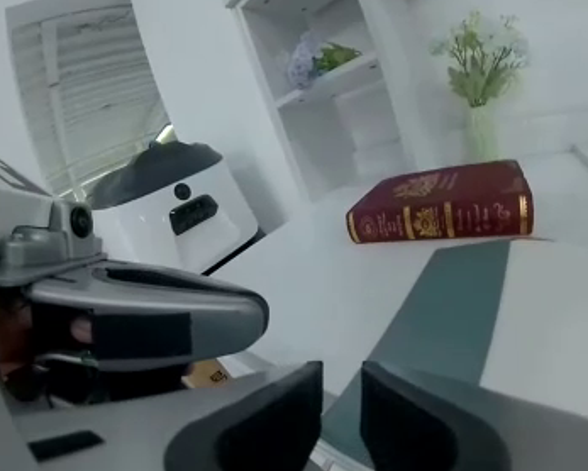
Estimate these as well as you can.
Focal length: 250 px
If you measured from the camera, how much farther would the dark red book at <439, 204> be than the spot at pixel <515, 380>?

14.3 cm

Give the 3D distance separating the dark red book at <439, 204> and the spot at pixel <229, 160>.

112.9 cm

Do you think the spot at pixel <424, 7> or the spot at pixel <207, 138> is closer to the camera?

the spot at pixel <424, 7>

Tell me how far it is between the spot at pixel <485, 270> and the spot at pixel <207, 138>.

135.8 cm

